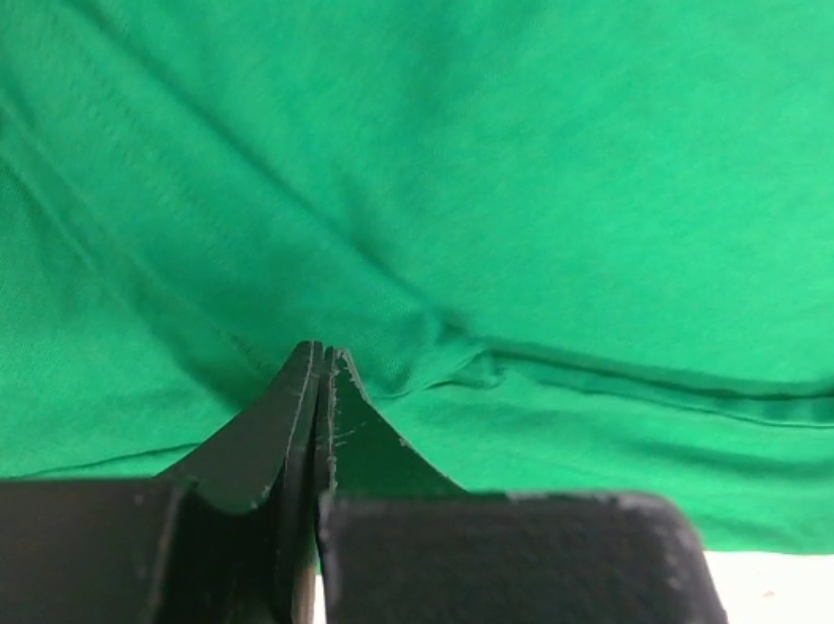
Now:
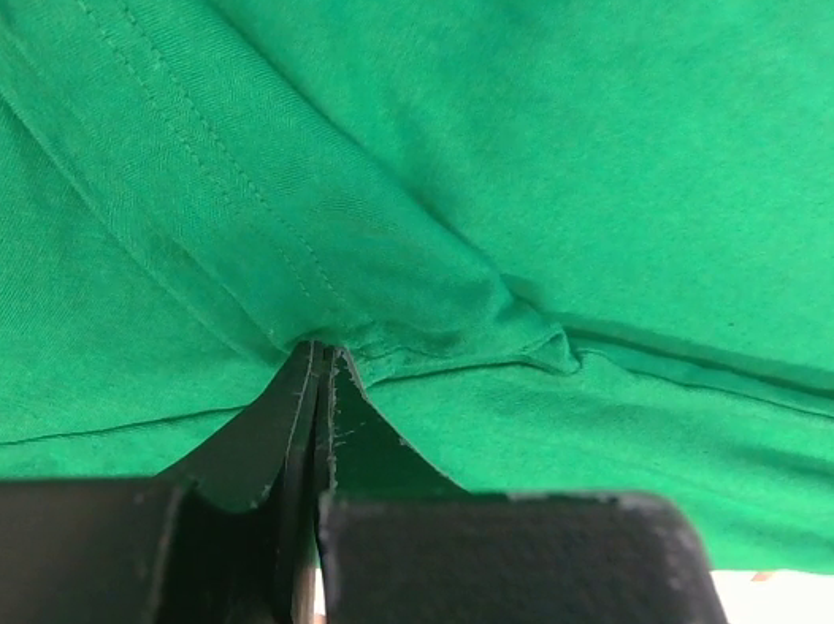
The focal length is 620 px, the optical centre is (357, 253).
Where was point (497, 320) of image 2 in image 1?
[433, 346]
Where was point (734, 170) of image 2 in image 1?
[609, 214]
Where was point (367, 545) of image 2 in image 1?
on the gripper
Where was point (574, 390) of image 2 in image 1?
[497, 402]
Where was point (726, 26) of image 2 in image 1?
[590, 107]
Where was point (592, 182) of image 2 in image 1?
[499, 229]
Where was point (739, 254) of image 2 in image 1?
[621, 280]
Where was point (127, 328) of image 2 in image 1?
[121, 369]
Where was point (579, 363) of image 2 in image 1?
[499, 378]
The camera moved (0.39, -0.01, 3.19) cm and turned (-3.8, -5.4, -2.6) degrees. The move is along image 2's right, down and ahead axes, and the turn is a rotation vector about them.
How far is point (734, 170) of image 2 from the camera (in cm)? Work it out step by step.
Same point in image 1: (609, 214)
Lens distortion: small
With the camera's turn undone = (609, 214) rotated by (3.8, 5.4, 2.6) degrees = (684, 183)
Disparity in x = 684 − 734 = -50 px
Pixels from centre = 684 − 357 = 327 px
Depth = (focal length × move right − pixels from centre × move ahead) / disparity = (620 × 0.39 − 327 × 3.19) / (-50) = (241.8 − 1043.13) / (-50) = -801.33 / (-50) = 16.0 cm
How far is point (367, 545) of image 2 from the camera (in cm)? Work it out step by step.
Same point in image 1: it moves with the camera, so can't triangulate
Depth by eye ≈ 3.1 cm
